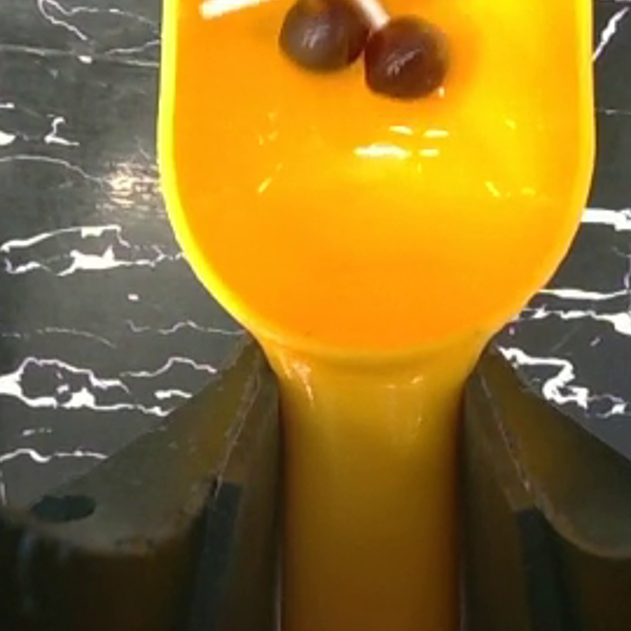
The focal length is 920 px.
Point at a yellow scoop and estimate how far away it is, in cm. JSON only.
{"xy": [375, 234], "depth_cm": 12.1}
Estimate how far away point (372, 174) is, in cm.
12.8
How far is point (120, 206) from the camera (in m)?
0.327
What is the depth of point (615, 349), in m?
0.381
